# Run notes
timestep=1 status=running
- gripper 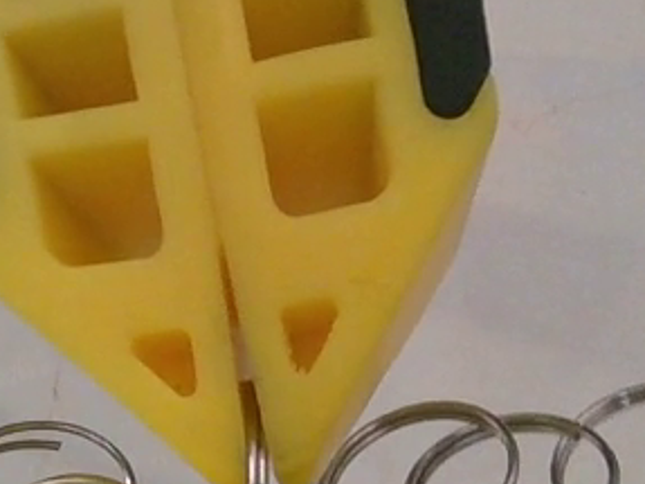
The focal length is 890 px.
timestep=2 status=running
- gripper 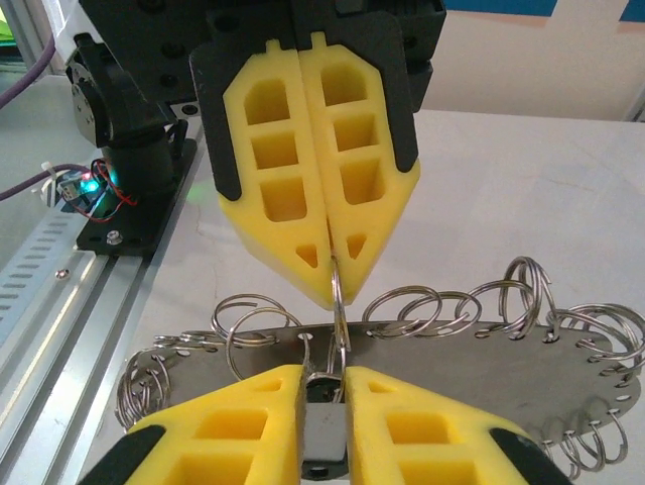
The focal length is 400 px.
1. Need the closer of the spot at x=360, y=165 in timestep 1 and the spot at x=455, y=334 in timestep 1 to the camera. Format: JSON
{"value": "spot at x=360, y=165 in timestep 1"}
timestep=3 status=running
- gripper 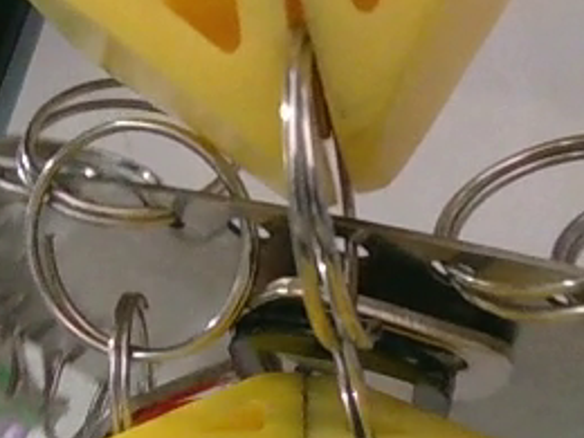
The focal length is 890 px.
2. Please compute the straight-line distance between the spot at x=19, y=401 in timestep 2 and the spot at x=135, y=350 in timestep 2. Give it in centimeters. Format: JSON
{"value_cm": 7.3}
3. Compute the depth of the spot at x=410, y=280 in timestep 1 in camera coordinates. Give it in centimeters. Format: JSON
{"value_cm": 7.5}
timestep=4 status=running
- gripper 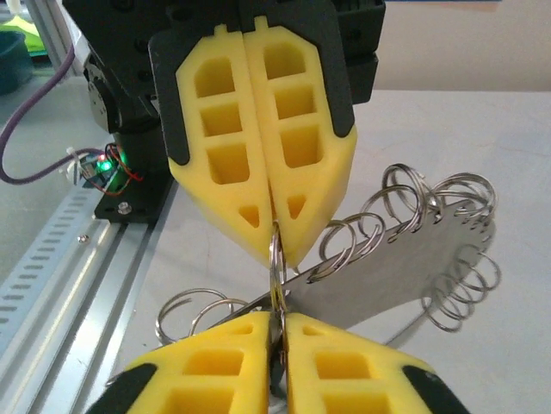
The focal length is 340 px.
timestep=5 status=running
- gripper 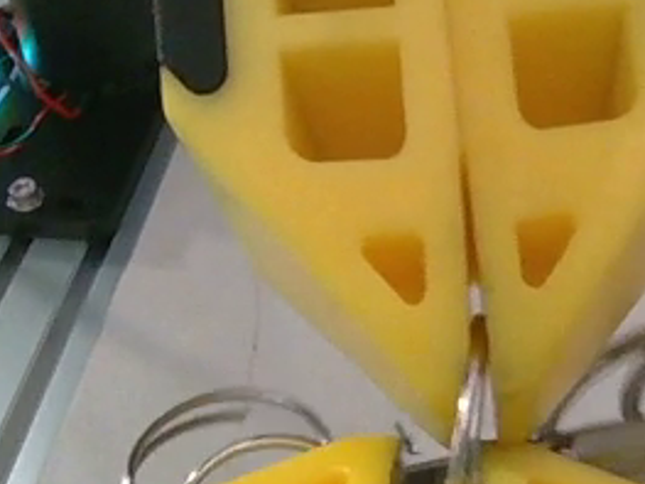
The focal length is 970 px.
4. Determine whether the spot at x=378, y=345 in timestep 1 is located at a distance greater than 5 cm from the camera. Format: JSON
{"value": true}
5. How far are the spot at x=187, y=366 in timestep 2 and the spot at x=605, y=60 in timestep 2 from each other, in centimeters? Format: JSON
{"value_cm": 79.4}
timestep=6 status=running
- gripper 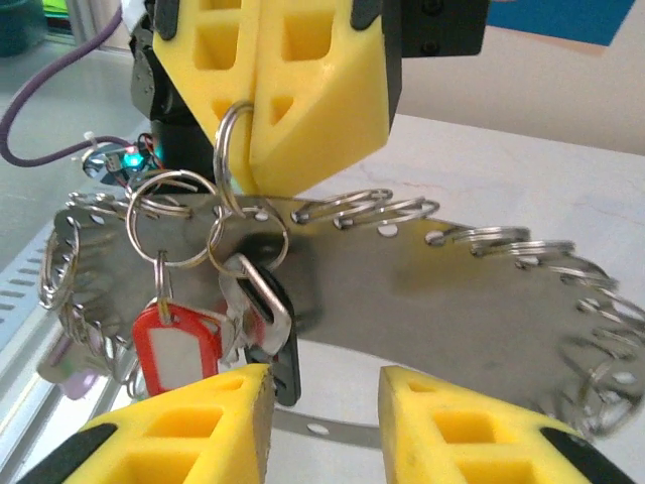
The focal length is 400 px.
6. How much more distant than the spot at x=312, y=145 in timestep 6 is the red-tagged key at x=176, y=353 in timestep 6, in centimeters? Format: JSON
{"value_cm": 2.1}
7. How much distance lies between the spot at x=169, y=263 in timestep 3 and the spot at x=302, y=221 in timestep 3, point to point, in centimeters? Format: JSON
{"value_cm": 5.2}
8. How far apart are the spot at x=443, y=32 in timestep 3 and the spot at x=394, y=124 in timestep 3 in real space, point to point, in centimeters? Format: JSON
{"value_cm": 0.8}
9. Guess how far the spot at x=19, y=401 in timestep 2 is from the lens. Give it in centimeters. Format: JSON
{"value_cm": 25.4}
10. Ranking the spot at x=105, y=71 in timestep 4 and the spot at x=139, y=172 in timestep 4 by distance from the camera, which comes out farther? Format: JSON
{"value": "spot at x=139, y=172 in timestep 4"}
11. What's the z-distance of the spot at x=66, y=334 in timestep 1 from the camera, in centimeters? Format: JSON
{"value_cm": 7.4}
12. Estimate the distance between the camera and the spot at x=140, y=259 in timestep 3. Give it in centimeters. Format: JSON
{"value_cm": 11.8}
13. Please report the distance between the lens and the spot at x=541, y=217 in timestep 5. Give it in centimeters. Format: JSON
{"value_cm": 7.9}
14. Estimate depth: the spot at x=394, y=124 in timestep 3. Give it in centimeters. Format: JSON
{"value_cm": 6.5}
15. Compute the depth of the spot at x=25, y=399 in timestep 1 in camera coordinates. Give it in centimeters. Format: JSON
{"value_cm": 30.0}
